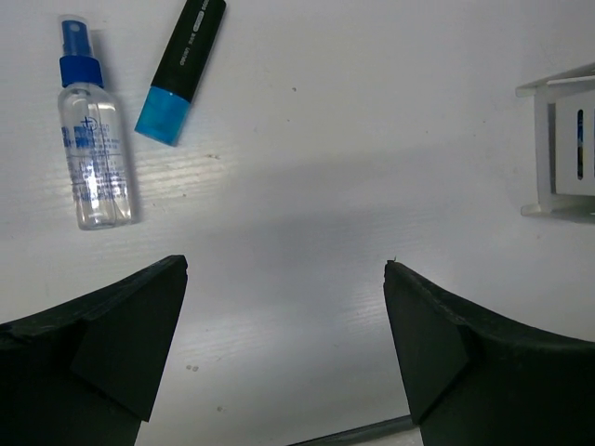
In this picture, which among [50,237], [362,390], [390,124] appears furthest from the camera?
[362,390]

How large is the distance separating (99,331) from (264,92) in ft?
0.71

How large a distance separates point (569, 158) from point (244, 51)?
252mm

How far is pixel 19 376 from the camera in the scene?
62 millimetres

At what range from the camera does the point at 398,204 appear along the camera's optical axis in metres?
0.29

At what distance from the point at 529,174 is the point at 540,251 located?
2.73 inches

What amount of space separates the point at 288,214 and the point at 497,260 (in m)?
0.19

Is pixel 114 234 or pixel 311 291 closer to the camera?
pixel 114 234

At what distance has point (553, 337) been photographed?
0.07 m

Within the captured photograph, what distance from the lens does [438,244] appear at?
30.0 cm

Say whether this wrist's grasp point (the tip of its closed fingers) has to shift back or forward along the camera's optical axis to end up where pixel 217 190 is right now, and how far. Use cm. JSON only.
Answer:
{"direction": "forward", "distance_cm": 11.5}

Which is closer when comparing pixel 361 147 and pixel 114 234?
pixel 114 234

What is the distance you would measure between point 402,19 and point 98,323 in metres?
0.29

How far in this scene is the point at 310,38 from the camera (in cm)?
26.4

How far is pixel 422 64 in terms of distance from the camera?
281mm

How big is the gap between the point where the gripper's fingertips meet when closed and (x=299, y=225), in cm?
13.0

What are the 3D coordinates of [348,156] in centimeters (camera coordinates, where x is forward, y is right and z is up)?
(27.8, 3.9, 5.3)

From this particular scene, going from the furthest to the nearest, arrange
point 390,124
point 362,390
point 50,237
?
1. point 362,390
2. point 390,124
3. point 50,237

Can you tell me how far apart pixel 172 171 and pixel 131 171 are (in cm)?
2.7

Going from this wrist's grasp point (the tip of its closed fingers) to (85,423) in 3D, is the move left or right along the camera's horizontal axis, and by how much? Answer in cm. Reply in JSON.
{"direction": "left", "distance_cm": 4.2}

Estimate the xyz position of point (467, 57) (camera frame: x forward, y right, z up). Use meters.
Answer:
(0.286, 0.134, 0.134)

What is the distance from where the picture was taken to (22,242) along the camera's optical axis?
0.803 feet

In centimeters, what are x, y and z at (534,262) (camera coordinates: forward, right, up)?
(31.8, 20.8, -3.2)

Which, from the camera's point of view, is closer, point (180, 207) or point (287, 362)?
point (180, 207)

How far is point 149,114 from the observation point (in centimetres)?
23.7

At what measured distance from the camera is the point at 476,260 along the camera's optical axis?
1.011ft

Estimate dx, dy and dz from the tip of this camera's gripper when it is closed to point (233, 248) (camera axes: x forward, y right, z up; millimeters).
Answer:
(122, -41, 0)
